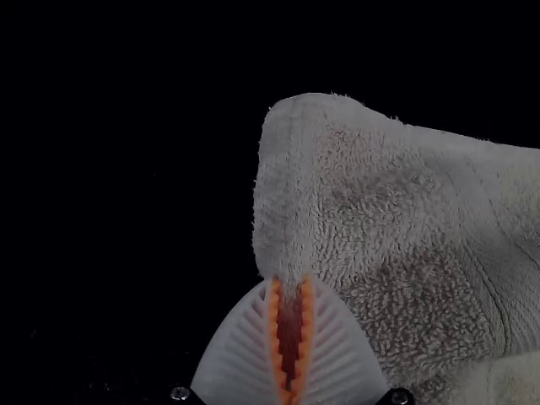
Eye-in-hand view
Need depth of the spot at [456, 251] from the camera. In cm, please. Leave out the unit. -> 15.3
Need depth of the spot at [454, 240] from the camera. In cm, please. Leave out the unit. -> 15.4
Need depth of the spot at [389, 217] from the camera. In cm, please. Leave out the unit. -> 15.4
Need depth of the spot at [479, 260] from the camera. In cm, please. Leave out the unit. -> 15.3
